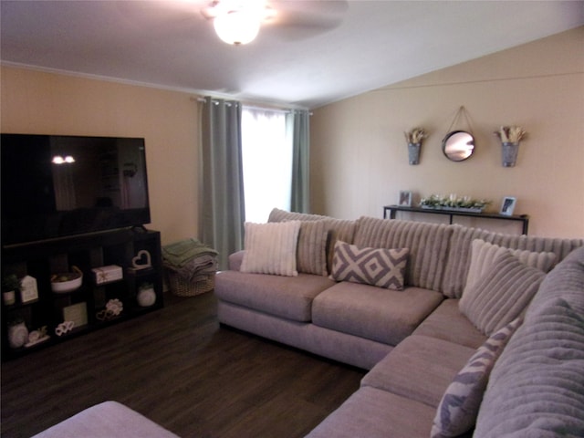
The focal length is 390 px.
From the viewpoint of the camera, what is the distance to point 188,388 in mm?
2271

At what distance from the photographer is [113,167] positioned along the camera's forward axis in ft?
10.4

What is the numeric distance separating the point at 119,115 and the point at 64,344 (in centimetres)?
193

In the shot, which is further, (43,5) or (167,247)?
(167,247)

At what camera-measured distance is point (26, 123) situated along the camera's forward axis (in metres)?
2.85

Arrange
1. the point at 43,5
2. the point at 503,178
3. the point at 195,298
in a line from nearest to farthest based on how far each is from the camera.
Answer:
the point at 43,5, the point at 195,298, the point at 503,178

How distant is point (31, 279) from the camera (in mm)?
2699

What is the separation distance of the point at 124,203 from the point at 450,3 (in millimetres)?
2968

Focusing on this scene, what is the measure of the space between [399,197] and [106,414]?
14.4 feet

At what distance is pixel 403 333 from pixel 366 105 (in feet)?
12.5

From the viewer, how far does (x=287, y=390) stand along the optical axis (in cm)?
224

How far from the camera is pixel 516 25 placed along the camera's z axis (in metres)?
3.51

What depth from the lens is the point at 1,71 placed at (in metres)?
2.70

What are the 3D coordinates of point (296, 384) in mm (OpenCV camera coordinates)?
(24, 980, 2291)

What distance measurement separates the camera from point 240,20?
2.22m

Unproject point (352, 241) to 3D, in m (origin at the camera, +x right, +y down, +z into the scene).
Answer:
(0.47, 0.17, 2.99)

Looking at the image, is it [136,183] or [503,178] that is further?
[503,178]

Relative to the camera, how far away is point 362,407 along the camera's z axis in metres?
1.43

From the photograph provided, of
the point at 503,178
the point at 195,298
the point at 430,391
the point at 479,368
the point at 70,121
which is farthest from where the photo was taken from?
the point at 503,178

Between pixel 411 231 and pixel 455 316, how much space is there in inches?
29.2

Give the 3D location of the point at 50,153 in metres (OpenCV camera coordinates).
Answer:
(-1.73, -0.47, 2.78)

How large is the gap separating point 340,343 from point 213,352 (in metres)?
0.90
